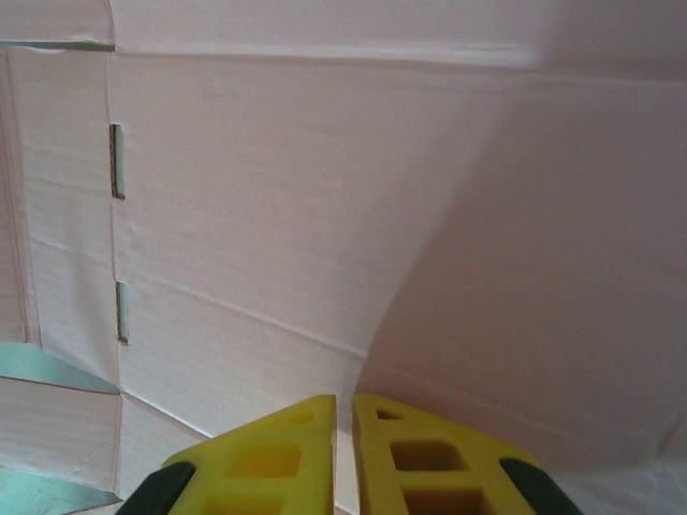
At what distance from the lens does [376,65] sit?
78 millimetres

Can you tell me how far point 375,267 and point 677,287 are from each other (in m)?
0.050

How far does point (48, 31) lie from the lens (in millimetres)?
119

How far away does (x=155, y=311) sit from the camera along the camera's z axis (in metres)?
0.123

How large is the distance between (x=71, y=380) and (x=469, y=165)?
0.154 meters

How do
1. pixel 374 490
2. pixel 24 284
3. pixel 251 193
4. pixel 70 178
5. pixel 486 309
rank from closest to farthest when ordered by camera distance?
pixel 374 490, pixel 486 309, pixel 251 193, pixel 70 178, pixel 24 284

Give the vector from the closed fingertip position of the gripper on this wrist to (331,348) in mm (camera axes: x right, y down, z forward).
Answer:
(-3, -15, 3)

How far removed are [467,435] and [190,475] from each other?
1.73 inches

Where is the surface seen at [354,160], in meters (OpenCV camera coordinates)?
(0.003, -0.020, 0.084)

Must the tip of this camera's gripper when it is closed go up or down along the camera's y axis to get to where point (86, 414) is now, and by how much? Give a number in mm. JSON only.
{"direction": "down", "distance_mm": 20}

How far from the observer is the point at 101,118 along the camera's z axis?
117mm

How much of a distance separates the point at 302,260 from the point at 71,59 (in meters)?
0.091

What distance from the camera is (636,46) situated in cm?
6.0

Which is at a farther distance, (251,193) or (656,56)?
(251,193)

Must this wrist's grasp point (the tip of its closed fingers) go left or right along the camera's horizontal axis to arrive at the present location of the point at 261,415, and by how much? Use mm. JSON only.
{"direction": "left", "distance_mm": 22}

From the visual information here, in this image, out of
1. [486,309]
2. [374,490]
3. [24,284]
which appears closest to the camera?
[374,490]

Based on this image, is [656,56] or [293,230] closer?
[656,56]

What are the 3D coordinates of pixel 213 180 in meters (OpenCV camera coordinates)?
(-0.030, -0.019, 0.102)

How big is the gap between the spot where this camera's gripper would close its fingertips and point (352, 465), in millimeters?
16

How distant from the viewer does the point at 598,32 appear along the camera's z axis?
2.44 inches

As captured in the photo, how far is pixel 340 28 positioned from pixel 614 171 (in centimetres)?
5.4

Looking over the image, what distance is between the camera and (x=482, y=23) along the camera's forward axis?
6.9cm

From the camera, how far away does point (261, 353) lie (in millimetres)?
106

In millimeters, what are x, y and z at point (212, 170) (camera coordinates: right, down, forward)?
(-31, -21, 102)

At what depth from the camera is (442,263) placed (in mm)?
80

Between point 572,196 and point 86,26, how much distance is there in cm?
12.5

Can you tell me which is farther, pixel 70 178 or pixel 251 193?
pixel 70 178
